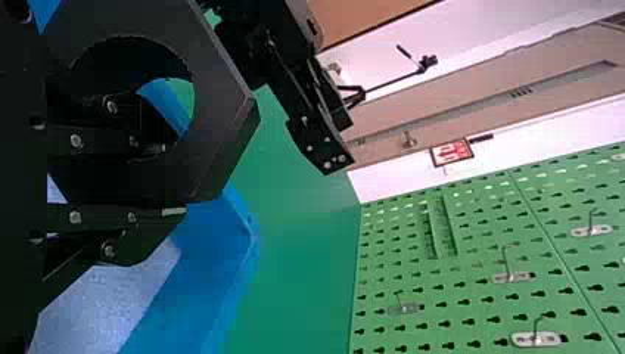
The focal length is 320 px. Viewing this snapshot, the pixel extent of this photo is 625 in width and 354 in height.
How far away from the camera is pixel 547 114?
136.3 cm

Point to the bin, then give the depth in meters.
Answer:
(232, 239), 0.353 meters

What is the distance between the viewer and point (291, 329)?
560 mm

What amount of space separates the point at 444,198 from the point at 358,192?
0.494 m

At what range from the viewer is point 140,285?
329mm

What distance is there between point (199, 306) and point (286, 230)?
1.168 feet

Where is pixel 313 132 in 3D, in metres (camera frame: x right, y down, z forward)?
(0.000, -0.032, 0.213)

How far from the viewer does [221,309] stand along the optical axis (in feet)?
0.952

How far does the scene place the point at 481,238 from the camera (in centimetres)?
85.4

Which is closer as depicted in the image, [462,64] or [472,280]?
[472,280]

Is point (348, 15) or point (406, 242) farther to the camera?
point (348, 15)

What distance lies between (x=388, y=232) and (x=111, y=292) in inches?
33.22

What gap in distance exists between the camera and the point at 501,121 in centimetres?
145.2

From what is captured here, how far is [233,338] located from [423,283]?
1.794ft

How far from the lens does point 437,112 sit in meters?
1.778

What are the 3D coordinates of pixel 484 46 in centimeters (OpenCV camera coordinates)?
(126.0, -98.9, 233.6)

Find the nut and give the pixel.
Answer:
(221,81)

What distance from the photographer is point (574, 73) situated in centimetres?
160.2

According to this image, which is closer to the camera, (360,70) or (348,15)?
(348,15)
